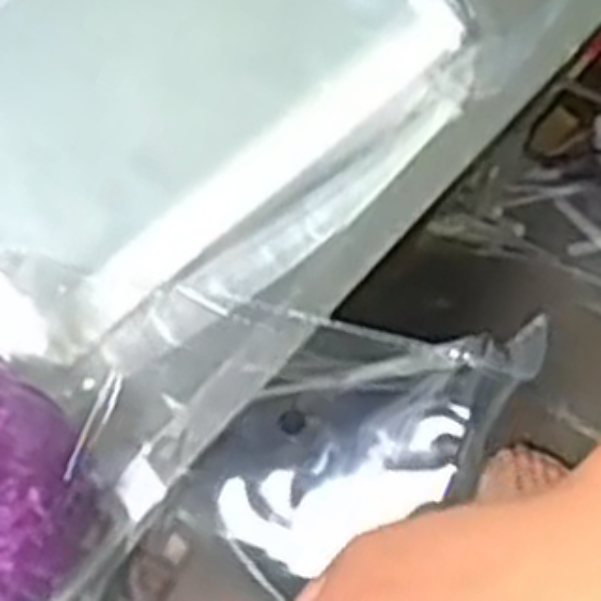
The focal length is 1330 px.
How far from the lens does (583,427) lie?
1426 mm

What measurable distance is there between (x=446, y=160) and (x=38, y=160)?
0.193m

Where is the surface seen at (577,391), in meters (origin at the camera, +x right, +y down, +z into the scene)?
(0.288, 0.094, 1.434)

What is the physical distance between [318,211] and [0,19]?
0.182 metres

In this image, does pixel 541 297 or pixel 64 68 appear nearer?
pixel 64 68

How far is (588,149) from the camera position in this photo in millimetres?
1429

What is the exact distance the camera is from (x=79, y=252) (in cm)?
62.1

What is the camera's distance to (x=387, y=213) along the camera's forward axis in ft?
1.980

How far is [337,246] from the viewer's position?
60.1 cm

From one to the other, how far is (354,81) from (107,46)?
12.2cm

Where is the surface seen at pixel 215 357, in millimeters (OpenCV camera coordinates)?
(-38, 25, 596)

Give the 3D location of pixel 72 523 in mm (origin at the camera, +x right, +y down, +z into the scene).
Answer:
(-90, 88, 525)

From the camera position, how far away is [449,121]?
61.1cm

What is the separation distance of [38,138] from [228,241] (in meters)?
0.105

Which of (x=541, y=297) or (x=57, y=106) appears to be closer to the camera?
(x=57, y=106)

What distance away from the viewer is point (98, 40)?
0.644m

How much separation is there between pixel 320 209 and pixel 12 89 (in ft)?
0.527

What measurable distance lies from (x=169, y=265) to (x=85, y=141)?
75 millimetres

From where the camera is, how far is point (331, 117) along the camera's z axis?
2.106 ft

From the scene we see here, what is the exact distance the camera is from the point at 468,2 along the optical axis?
0.653 meters

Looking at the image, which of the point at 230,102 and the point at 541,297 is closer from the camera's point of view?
the point at 230,102
